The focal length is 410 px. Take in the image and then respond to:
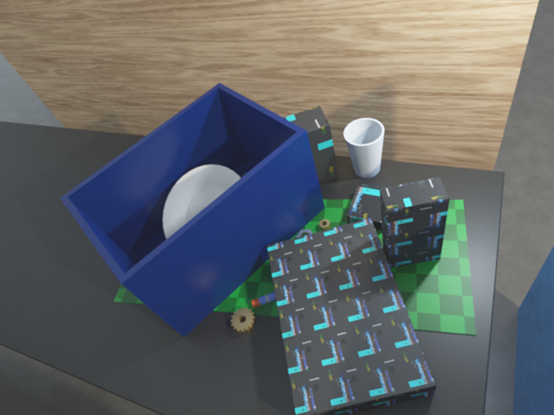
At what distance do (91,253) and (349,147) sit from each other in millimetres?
631

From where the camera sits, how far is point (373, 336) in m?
0.62

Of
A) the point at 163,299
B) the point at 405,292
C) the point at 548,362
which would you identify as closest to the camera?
the point at 163,299

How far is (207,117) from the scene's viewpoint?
2.782 ft

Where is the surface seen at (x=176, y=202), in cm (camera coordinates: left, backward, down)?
(21.1, -84.9, -1.1)

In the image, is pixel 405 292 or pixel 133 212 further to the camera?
pixel 133 212

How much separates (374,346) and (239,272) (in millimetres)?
283

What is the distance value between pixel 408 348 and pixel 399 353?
14 millimetres

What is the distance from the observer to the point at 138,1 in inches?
45.32

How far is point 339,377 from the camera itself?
1.951ft

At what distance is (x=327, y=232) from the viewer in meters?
0.75

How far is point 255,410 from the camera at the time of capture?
649 millimetres

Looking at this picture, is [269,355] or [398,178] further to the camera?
[398,178]

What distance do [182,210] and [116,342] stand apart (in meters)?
0.29

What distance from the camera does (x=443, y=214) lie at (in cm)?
62.1

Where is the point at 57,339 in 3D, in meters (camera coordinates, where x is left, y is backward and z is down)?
(0.444, -0.819, 0.266)

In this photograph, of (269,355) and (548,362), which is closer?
(269,355)

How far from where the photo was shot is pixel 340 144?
1328 mm

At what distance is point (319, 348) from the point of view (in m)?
0.63

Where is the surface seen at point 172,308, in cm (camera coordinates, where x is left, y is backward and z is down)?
(17.8, -68.8, 17.2)

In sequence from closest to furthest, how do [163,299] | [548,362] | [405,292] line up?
[163,299] < [405,292] < [548,362]

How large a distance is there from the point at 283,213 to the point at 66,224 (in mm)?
599

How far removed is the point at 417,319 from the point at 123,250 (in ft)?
1.99
